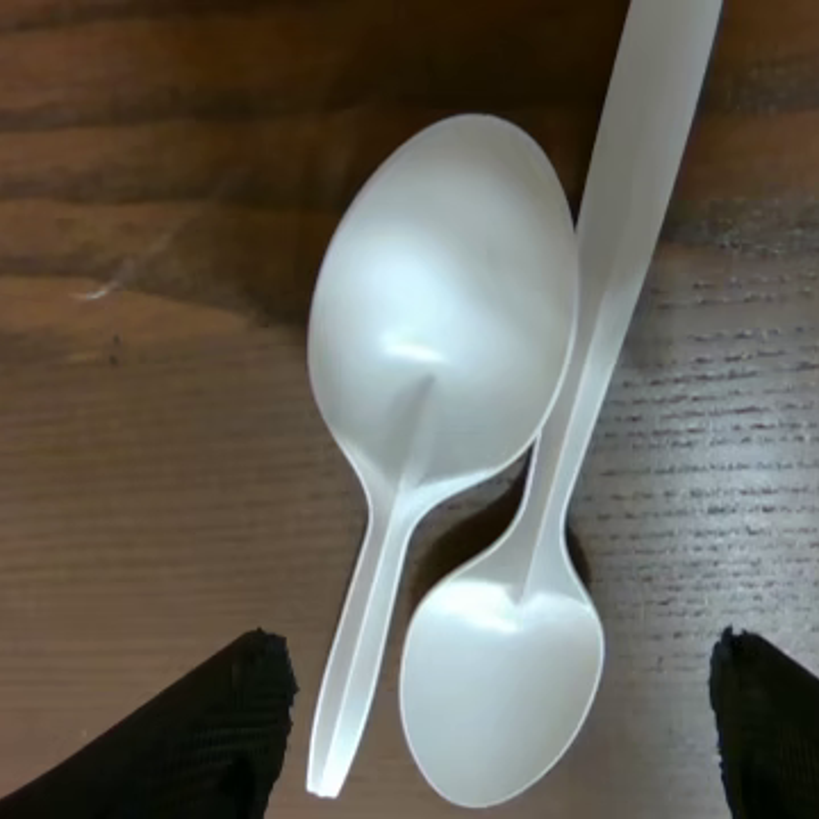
- Nudge the white spoon at (x=444, y=308) a little leftward in the picture: are the white utensil handle at (x=665, y=44) and the white spoon at (x=444, y=308) then closer together or further apart? Return JSON.
- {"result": "further apart"}
- If you traced a finger across the picture starting from its left side, would it hit the white spoon at (x=444, y=308) after the white utensil handle at (x=665, y=44)? Return JSON.
- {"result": "no"}
